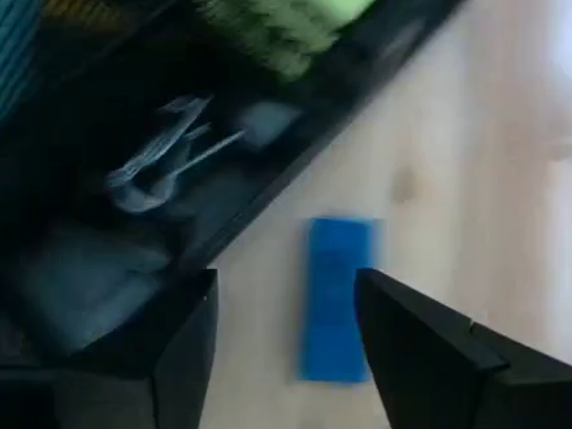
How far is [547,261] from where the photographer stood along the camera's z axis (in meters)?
0.156

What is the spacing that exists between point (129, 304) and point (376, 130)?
0.342 feet

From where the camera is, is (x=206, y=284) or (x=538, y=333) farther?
(x=538, y=333)

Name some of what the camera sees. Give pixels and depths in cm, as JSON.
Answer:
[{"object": "blue eraser", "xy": [337, 297], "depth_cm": 12.8}]

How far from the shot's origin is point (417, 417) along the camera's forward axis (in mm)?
77

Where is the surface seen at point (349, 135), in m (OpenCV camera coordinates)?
(0.022, -0.028, 0.153)

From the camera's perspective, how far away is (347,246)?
0.436ft

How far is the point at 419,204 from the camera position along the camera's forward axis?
0.497 ft

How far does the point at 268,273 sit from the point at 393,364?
0.055 m

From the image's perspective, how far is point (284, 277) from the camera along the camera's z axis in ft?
0.438

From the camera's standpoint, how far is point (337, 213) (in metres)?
0.144

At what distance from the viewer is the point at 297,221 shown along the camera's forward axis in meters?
0.140

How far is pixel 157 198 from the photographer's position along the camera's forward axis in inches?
4.33

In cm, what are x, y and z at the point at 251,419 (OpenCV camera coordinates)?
(-1.0, 5.9, 11.9)

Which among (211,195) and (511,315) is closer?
(211,195)

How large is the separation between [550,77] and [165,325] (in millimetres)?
187

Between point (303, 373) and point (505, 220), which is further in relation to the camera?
point (505, 220)

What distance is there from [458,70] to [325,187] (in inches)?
3.08
